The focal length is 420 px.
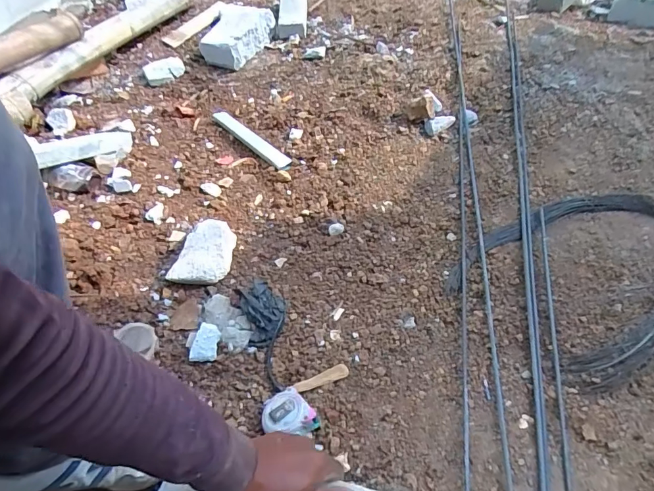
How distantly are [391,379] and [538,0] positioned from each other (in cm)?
128.1

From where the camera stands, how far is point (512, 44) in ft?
3.536

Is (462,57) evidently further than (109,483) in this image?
Yes

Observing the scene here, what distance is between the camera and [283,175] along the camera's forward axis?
34.56 inches

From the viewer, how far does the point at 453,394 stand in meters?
0.595

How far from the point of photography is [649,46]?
3.537 feet

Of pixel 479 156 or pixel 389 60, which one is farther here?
pixel 389 60

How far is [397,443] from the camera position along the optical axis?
22.31 inches

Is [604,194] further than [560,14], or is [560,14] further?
[560,14]

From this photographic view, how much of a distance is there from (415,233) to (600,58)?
0.729 metres

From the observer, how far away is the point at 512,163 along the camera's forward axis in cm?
85.1

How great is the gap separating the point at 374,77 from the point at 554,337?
2.389ft

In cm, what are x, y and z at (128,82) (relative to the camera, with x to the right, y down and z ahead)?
(-55.1, -45.2, 116.8)

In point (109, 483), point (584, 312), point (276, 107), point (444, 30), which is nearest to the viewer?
point (109, 483)

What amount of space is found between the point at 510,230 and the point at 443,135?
0.269m

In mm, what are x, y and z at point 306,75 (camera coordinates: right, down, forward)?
(-54, -446, 1105)

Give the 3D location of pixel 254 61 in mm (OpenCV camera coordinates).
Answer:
(-204, -521, 1193)

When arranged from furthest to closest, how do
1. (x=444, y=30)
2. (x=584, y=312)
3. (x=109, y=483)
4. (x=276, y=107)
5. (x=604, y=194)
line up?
(x=444, y=30), (x=276, y=107), (x=604, y=194), (x=584, y=312), (x=109, y=483)

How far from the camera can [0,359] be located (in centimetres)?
26.5

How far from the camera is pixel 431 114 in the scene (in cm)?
92.0

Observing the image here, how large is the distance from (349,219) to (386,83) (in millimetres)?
433

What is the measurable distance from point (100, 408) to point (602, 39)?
137.4 centimetres

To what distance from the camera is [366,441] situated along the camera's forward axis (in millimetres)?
572
